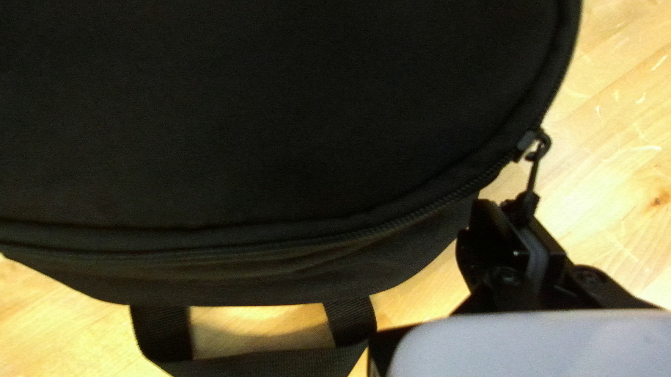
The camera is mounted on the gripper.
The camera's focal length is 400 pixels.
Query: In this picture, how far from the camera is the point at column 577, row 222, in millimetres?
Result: 255 millimetres
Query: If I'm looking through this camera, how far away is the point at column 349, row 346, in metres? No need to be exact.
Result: 0.21 metres
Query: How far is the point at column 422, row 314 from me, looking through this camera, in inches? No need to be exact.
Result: 9 inches
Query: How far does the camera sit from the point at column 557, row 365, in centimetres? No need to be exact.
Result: 7 centimetres
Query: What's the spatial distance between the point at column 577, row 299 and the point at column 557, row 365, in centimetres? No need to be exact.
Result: 5 centimetres
